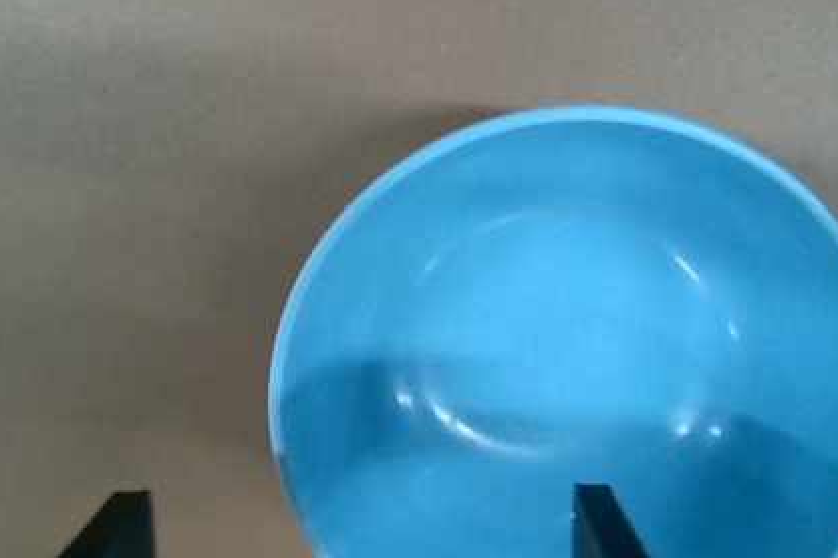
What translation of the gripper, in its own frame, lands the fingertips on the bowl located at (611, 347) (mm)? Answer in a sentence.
Go 63 millimetres right, 22 millimetres up and 49 millimetres forward.
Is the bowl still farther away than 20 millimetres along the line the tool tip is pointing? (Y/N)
Y
